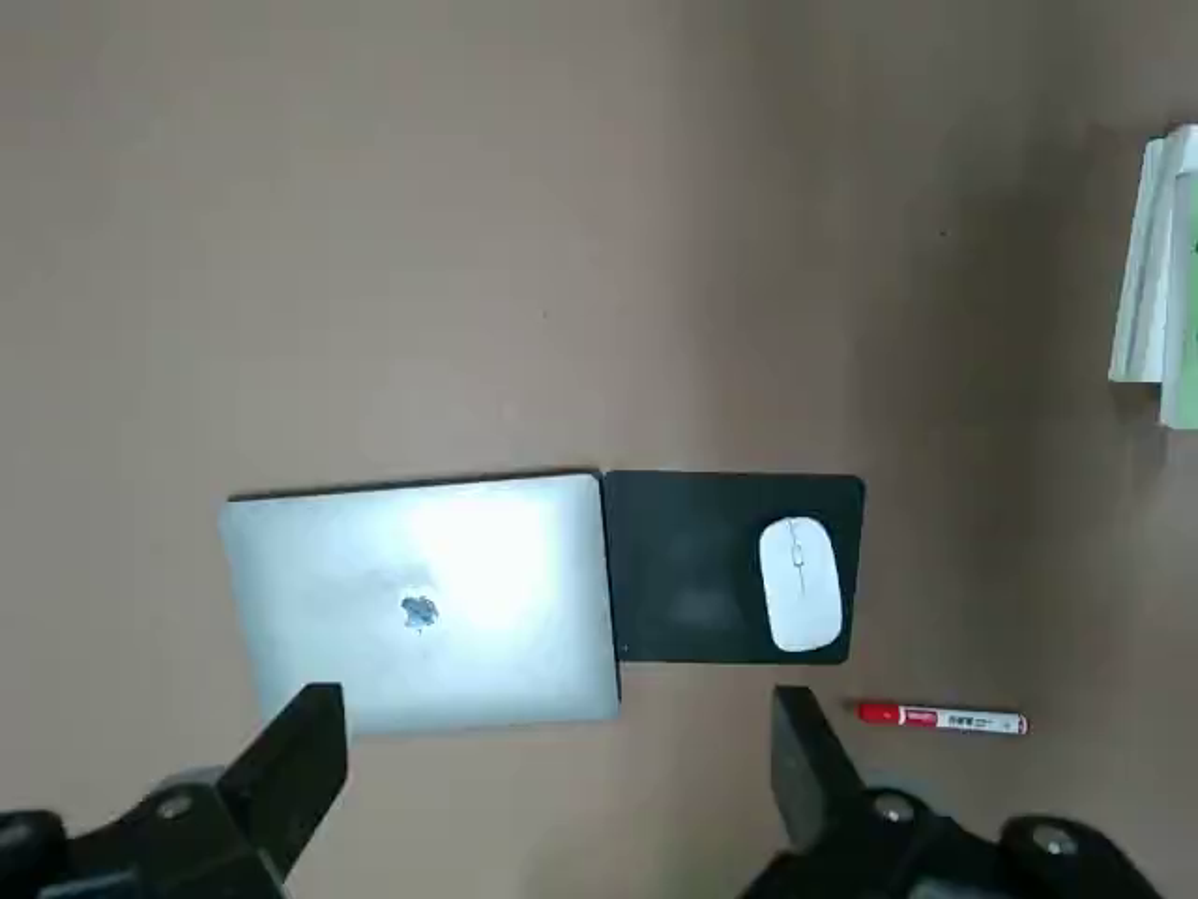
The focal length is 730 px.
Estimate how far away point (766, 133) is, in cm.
52.3
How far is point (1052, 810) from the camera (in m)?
0.635
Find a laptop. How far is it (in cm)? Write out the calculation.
Position in the image: (452, 604)
Edge pixels: (241, 622), (607, 594)
Size in the image = sqrt((607 - 241)**2 + (622 - 594)**2) = 367 px
Real size ~ 30.6 cm
Depth = focal length * real size / size in the image = 730 * 30.6 / 367 = 60.9 cm
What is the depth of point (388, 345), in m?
0.558
